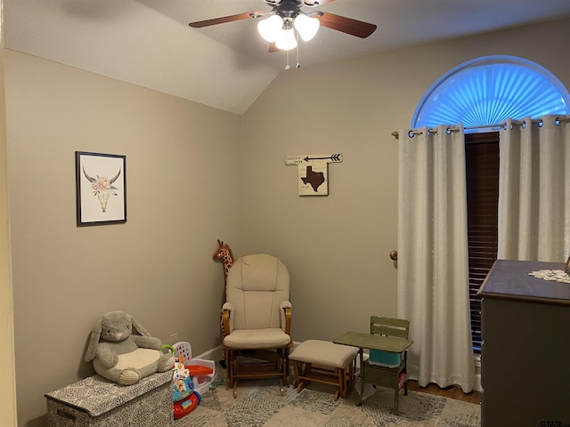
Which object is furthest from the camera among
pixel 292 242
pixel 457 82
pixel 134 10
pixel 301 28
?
pixel 292 242

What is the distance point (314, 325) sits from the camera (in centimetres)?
412

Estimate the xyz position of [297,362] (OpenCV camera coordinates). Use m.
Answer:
(0.09, 1.16, 3.50)

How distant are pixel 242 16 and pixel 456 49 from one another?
1.93m

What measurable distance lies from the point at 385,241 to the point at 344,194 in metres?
0.54

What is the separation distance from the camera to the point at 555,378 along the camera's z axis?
4.41 ft

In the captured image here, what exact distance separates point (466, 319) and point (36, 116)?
3.18m

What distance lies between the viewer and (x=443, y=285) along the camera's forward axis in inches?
134

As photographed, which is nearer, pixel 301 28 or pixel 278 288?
pixel 301 28

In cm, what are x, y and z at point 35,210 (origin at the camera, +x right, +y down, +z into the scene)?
(-145, -2, 261)

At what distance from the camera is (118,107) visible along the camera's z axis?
3123 millimetres

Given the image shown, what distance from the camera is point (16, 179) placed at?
2.52m

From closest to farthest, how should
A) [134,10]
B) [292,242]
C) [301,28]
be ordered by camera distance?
[301,28] → [134,10] → [292,242]

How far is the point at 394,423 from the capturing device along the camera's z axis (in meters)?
2.99

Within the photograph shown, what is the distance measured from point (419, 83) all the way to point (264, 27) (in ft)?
5.88

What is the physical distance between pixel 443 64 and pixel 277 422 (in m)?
2.89

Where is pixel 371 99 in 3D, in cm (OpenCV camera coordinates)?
(73, -96, 377)

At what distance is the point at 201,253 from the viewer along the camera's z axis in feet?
12.9

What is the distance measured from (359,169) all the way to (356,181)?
0.10m

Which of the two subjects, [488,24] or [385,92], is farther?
[385,92]

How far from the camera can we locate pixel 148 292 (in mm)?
3395

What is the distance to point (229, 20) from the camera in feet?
7.48
